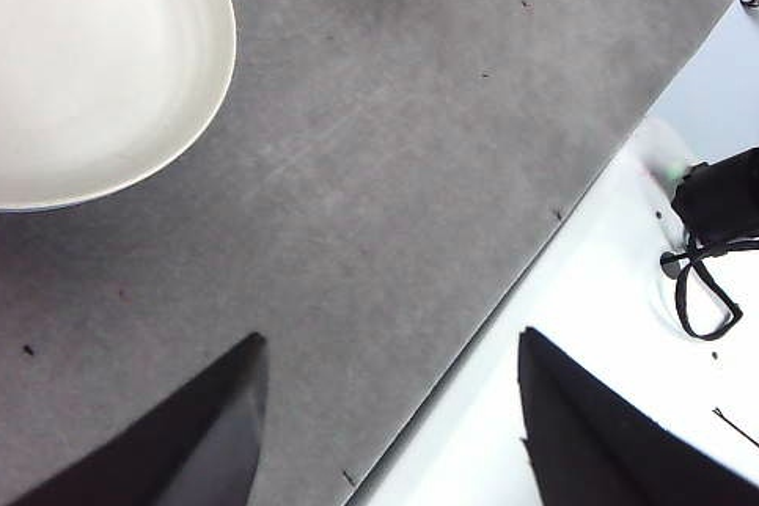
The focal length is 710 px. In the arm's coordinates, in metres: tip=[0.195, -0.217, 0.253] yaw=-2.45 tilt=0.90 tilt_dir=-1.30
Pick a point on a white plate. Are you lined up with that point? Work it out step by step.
White plate: at (60, 36)
Going straight down, the gripper lands at: (157, 452)
Gap right in the image: about -0.071 m
Gap up in the image: about 0.176 m
Image right, in the arm's axes = (cos(yaw), sin(yaw)) = (cos(-2.45), sin(-2.45)) = (-0.770, -0.638)
Image up, in the arm's axes = (-sin(yaw), cos(yaw)) = (0.638, -0.770)
Move = gap right * image right + gap up * image up = -0.071 * (-0.770, -0.638) + 0.176 * (0.638, -0.770) = (0.167, -0.090) m
Target = tip + move = (0.195, -0.217) + (0.167, -0.090) = (0.362, -0.307) m
Length of the move = sqrt(0.167^2 + (-0.090)^2) = 0.190 m
Lined up (within 0.02 m)? 0.190 >= 0.02, so no
